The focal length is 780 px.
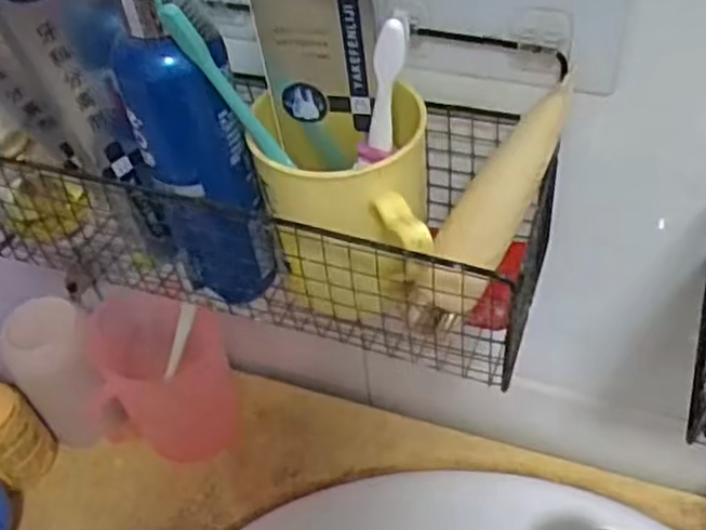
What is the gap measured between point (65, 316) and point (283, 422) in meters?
0.17

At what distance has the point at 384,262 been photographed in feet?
1.10

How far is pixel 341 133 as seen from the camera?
0.38 metres

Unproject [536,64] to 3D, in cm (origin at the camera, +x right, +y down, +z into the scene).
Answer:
(8.5, -9.3, 35.7)

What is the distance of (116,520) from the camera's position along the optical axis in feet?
1.80

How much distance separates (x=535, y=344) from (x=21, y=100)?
0.33 meters

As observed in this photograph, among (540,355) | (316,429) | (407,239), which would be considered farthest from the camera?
(316,429)

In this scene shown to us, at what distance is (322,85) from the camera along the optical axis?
1.104ft

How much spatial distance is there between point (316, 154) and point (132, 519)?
31.2 centimetres

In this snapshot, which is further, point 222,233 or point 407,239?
point 222,233

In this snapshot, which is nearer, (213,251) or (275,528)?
(213,251)

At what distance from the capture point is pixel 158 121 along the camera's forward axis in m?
0.35

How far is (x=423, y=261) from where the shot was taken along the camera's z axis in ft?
1.07

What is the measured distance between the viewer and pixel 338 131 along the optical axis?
15.01 inches

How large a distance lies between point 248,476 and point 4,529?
166 millimetres

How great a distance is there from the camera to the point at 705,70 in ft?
1.08

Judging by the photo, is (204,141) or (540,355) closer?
(204,141)

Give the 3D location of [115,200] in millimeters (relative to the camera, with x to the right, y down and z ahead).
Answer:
(-119, -32, 396)

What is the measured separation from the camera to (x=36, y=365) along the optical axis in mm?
556

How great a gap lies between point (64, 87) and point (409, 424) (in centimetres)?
35.8

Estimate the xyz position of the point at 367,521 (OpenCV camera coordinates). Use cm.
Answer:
(1.0, 18.0, 54.4)

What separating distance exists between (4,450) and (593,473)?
1.341 ft

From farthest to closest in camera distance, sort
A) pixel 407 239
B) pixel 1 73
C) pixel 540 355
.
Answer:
pixel 540 355
pixel 1 73
pixel 407 239
